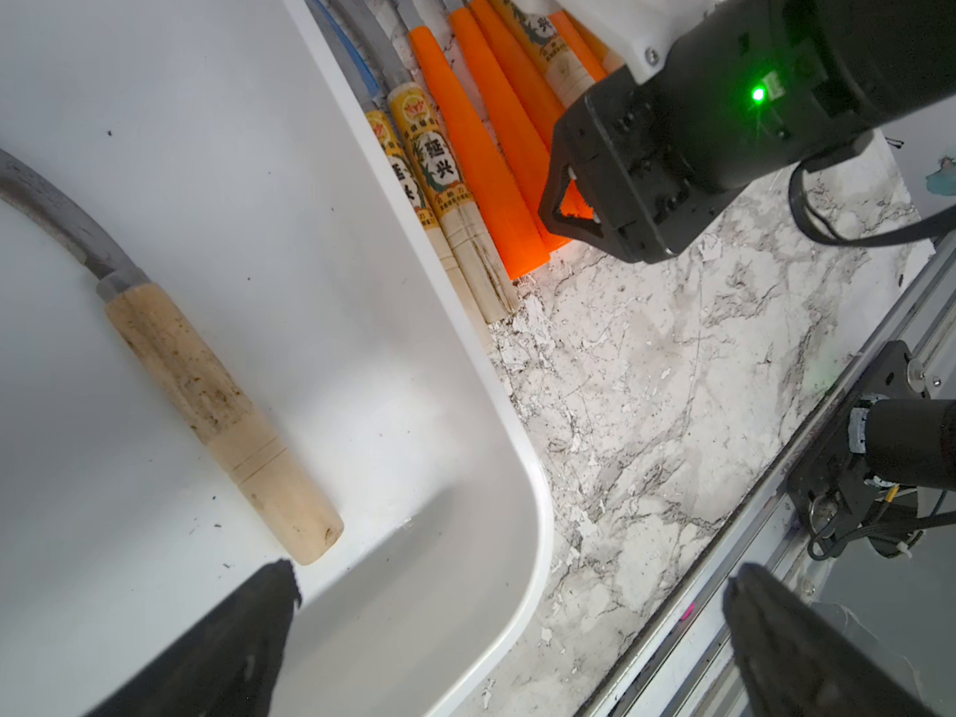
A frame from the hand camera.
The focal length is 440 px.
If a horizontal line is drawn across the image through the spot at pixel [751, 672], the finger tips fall above it.
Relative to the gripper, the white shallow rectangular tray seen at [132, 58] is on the left.
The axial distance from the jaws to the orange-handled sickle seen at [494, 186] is 20 cm.
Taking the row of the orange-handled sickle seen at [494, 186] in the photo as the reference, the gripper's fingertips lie below it.
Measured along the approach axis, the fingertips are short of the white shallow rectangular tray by 17 cm.
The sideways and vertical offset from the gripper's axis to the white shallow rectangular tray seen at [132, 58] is 17 cm to the left and 10 cm up.
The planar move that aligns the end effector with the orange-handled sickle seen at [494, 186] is 0 cm to the left and 4 cm up.
